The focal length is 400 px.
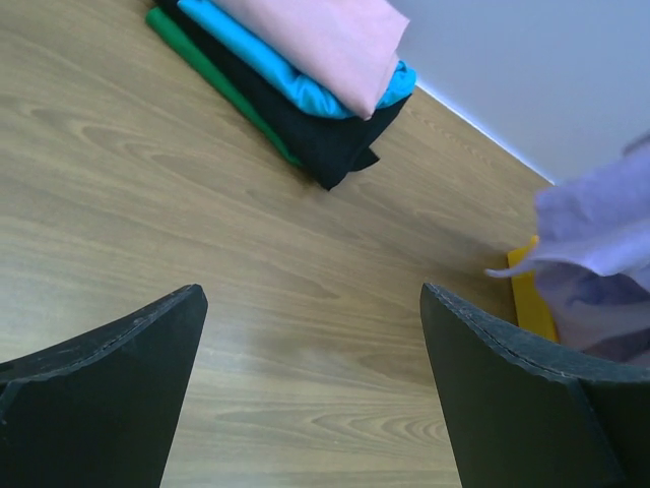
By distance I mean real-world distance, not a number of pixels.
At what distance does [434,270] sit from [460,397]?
45.1 cm

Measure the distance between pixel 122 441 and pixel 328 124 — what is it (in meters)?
0.379

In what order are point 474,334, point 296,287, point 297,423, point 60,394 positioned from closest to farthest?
1. point 60,394
2. point 474,334
3. point 297,423
4. point 296,287

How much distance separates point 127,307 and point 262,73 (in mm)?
248

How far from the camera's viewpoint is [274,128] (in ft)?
1.347

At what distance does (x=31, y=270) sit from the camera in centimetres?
28.6

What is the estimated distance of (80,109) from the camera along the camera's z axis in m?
0.335

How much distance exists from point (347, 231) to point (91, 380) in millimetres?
404

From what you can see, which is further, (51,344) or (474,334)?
(51,344)

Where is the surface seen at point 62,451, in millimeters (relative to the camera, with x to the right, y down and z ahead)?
(-49, 37, 72)

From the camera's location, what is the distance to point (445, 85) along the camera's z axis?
65.0 cm

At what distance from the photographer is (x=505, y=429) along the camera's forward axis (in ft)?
0.273

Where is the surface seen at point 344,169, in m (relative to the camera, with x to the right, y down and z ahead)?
(0.018, -0.085, 0.422)

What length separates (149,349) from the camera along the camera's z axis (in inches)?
4.17

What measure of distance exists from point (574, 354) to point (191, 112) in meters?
0.398

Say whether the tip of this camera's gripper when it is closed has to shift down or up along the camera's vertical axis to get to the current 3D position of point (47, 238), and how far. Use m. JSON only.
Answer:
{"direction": "up", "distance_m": 0.025}

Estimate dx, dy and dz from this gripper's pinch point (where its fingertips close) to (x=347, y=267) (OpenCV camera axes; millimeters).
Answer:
(29, 5, 311)

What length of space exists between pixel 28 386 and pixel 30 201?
298mm

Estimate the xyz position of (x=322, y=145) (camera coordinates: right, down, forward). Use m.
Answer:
(-0.006, -0.108, 0.415)

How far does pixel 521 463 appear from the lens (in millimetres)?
78

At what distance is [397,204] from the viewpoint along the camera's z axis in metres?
0.539

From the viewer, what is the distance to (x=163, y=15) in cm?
38.3

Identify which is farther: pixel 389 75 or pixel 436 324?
pixel 389 75

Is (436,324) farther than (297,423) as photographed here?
No

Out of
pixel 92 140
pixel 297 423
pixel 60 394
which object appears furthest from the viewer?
pixel 297 423

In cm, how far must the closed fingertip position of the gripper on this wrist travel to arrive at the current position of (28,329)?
24.5

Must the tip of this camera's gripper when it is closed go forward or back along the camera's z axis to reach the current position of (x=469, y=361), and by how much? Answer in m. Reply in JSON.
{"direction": "back", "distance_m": 0.046}
